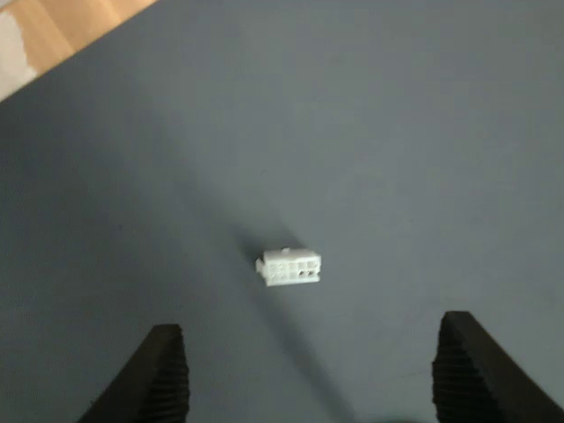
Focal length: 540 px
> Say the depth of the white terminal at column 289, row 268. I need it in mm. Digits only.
252
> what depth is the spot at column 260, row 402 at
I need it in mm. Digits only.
281
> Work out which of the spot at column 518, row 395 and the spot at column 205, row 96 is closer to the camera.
spot at column 518, row 395
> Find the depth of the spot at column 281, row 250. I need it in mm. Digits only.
269
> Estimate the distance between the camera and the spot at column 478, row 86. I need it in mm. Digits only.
271
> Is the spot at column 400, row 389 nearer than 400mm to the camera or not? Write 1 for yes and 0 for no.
1
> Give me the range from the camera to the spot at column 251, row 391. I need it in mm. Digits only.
279
